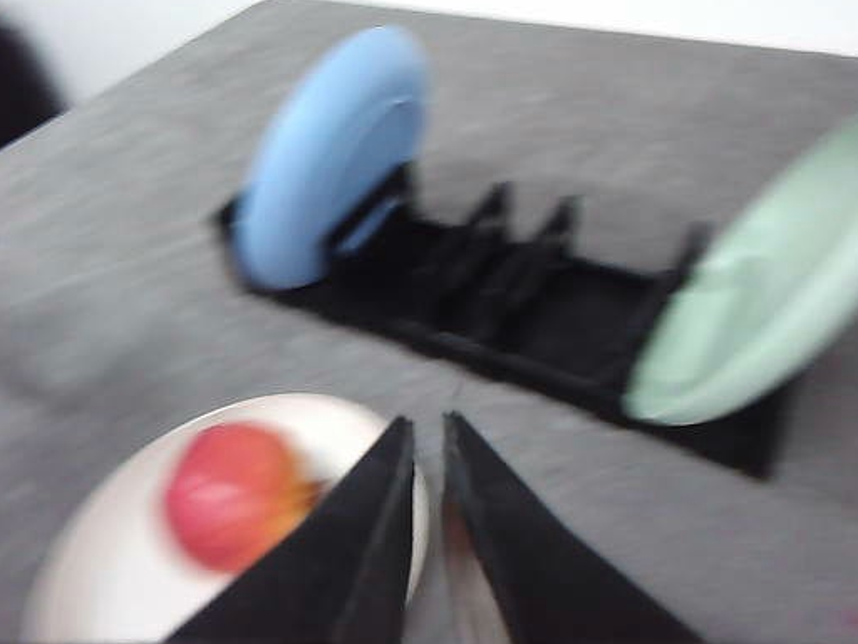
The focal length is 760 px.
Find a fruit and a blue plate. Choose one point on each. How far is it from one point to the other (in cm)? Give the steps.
Fruit: at (238, 492), depth ≈ 38.4 cm
Blue plate: at (351, 123), depth ≈ 47.3 cm
Offset in the image plane ≈ 20.8 cm
Depth offset = 47.3 − 38.4 = 8.9 cm
Straight-line distance = √(offset in the image plane² + depth offset²) = √(20.8² + 8.9²) = 22.6 cm
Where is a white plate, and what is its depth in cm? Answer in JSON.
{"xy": [116, 584], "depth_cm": 41.4}
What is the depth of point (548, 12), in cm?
87.4
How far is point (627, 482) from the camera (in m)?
0.420
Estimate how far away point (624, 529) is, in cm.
40.0
